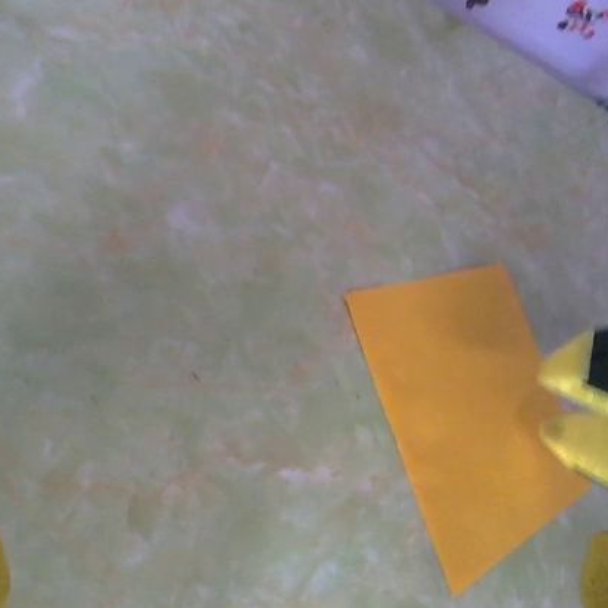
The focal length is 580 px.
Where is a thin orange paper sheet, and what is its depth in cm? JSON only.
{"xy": [448, 342], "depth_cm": 41.7}
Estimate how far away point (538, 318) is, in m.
0.50
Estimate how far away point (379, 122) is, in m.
0.45
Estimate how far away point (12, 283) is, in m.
0.26
